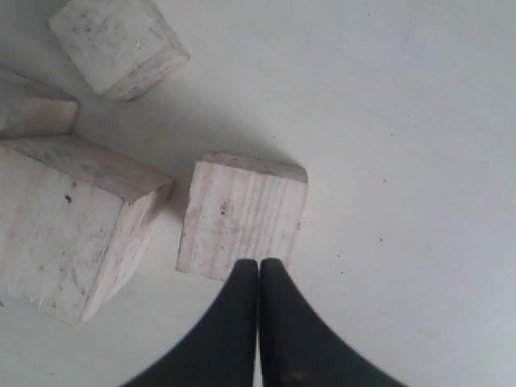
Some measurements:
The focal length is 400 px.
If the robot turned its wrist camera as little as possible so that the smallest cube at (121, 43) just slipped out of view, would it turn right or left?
right
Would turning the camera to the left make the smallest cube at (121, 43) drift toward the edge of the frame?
no
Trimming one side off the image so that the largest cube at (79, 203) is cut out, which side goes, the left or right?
left
